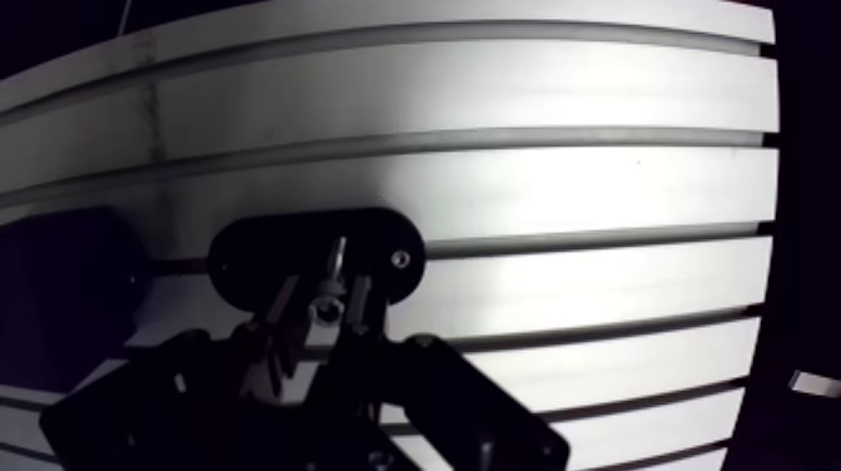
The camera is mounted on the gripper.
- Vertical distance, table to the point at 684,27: 0.0 inches
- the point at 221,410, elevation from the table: 5.2 inches
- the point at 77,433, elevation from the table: 5.6 inches
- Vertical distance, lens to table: 8.5 inches
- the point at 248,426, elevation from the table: 5.3 inches
